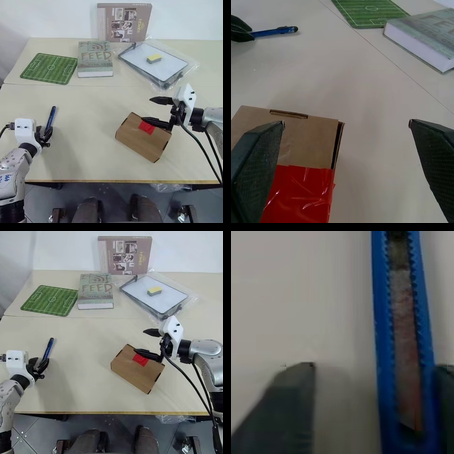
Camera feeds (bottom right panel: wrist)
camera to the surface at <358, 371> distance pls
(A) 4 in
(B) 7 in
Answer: A
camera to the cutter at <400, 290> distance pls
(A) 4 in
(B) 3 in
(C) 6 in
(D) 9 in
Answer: A
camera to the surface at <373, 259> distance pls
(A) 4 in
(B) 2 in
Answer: A
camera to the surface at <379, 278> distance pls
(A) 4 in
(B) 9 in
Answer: A
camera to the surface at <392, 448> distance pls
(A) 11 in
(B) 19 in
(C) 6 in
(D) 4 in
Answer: D
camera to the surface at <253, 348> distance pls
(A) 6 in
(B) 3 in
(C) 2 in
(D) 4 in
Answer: D
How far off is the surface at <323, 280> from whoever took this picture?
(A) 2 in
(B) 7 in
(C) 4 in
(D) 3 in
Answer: C
